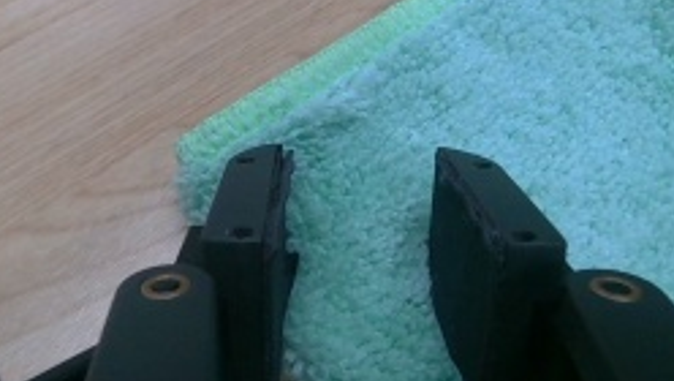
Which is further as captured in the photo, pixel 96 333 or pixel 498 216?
pixel 96 333

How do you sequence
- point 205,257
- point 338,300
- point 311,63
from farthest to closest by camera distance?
1. point 311,63
2. point 338,300
3. point 205,257

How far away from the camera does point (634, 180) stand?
0.11 meters

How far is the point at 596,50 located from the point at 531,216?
6.5cm

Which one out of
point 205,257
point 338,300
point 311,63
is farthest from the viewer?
point 311,63

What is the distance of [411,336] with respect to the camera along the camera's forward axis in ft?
0.31

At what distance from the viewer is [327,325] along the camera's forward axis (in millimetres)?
95

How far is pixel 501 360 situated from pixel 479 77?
0.207 ft

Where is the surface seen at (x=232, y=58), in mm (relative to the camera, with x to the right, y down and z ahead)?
(-23, -29, 128)

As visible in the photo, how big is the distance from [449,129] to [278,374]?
0.06 m

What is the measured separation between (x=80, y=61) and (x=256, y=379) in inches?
3.25

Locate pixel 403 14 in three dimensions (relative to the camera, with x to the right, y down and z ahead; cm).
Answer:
(1.4, -3.7, 12.6)

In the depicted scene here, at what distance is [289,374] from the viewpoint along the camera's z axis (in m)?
0.09

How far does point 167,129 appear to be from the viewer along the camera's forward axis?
0.394ft

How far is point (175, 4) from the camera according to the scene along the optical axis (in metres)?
0.13

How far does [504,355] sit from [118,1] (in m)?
0.11

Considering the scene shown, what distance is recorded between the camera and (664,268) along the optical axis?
105 mm

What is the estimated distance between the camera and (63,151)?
116mm

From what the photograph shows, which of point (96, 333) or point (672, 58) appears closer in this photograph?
point (96, 333)

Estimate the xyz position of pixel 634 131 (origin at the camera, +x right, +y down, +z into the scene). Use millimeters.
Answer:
(59, -11, 118)

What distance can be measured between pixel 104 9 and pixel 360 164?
6.9 cm

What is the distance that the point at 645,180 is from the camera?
4.43 inches

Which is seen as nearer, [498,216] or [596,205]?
[498,216]
